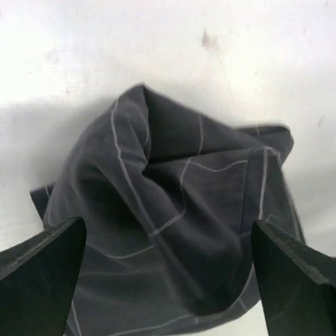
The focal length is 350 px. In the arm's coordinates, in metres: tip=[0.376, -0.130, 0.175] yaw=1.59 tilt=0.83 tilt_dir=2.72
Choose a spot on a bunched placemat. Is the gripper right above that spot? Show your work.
Bunched placemat: pixel (168, 224)
Where the gripper would land: (138, 206)
Error right in the picture ≈ 0.017 m
Error up in the picture ≈ -0.012 m
Picture right, in the arm's axes = (cos(yaw), sin(yaw)) = (cos(1.59), sin(1.59)) = (-0.019, 1.000)
Picture up, in the arm's axes = (-sin(yaw), cos(yaw)) = (-1.000, -0.019)
Move = error right × picture right + error up × picture up = 0.017 × (-0.019, 1.000) + (-0.012) × (-1.000, -0.019) = (0.012, 0.017) m
New position = tip + move = (0.376, -0.130) + (0.012, 0.017) = (0.388, -0.113) m
Length of the move = √(0.012² + 0.017²) = 0.021 m
Lined up (within 0.02 m)? 0.021 ≥ 0.02, so no
